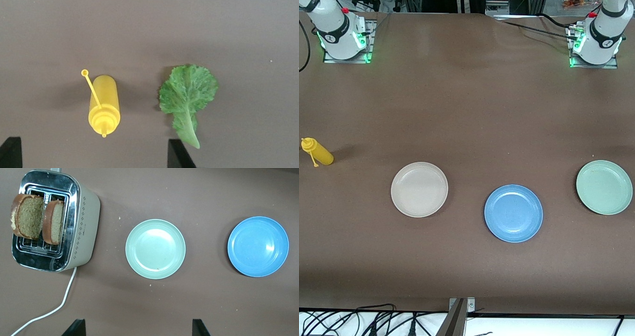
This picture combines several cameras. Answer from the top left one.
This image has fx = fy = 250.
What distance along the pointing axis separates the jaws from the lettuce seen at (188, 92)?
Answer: 326 mm
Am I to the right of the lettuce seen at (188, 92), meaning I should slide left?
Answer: no
